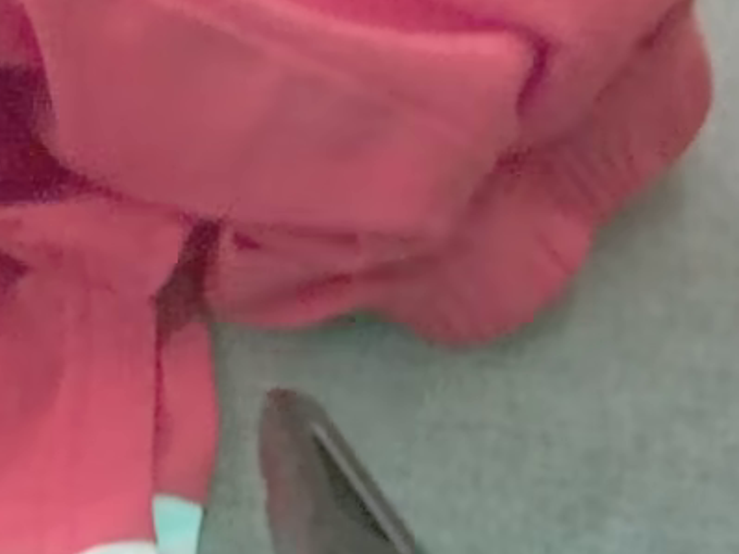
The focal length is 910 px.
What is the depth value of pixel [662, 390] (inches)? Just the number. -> 6.6
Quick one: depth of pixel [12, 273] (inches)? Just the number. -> 6.2
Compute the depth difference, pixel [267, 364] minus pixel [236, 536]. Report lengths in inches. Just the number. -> 0.9
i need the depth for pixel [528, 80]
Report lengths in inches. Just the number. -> 5.9
